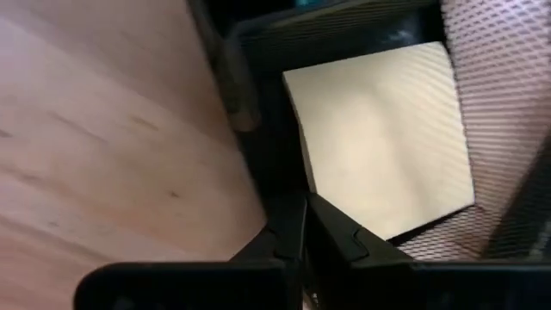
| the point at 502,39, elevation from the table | 1.8 centimetres |
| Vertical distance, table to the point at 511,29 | 2.1 centimetres |
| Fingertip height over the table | 1.7 centimetres |
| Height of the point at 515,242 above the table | 1.6 centimetres |
